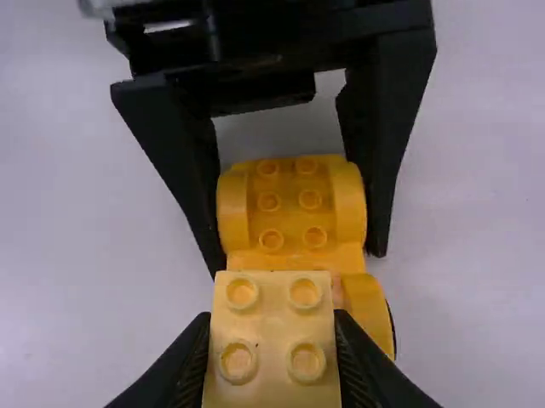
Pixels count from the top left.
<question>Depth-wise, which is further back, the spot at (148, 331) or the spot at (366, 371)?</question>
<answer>The spot at (148, 331)</answer>
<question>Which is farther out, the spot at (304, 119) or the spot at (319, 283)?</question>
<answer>The spot at (304, 119)</answer>
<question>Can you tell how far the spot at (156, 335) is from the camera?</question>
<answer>13.6 centimetres</answer>
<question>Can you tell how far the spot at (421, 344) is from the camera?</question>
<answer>12.7 centimetres</answer>
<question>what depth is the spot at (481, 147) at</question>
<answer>16.7 centimetres</answer>
